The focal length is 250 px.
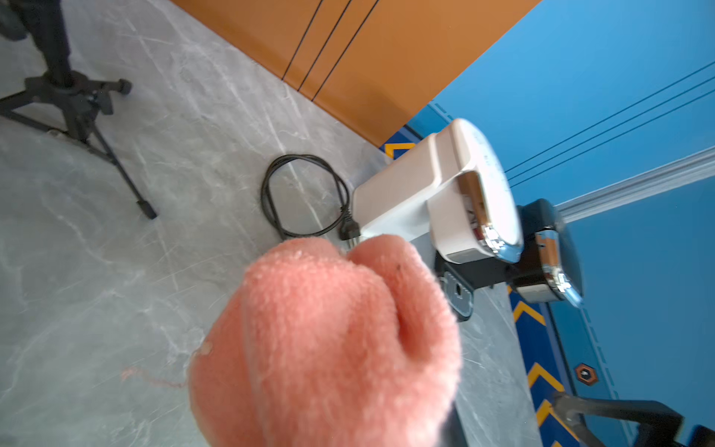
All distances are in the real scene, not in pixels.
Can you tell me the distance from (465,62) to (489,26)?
0.194 ft

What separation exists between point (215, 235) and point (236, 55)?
0.327 meters

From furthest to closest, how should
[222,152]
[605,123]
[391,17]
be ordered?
1. [605,123]
2. [391,17]
3. [222,152]

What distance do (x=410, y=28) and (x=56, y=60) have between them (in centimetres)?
45.5

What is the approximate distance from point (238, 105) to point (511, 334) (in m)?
0.834

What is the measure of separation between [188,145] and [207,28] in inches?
9.63

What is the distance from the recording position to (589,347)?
674mm

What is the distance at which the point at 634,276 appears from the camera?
657mm

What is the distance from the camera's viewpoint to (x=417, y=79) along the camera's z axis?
1.667 feet

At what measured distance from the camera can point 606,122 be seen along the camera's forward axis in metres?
0.567

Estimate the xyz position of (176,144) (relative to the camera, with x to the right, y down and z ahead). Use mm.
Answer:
(-244, -100, 328)

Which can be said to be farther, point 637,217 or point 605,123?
point 637,217

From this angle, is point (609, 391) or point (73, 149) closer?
point (73, 149)

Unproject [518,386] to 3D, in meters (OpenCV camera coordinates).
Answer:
(0.397, 0.377, 0.638)

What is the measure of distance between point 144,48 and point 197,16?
13.5 centimetres

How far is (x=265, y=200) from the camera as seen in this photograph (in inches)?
14.88

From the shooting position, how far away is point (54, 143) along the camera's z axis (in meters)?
0.250

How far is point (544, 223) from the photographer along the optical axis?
461 millimetres

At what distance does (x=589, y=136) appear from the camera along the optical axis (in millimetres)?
596

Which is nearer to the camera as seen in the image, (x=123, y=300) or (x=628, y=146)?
(x=123, y=300)

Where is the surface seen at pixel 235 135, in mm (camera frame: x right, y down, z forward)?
(-193, -130, 387)

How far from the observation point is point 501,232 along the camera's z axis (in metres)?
0.300

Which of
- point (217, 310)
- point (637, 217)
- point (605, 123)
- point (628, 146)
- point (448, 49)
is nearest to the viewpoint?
point (217, 310)
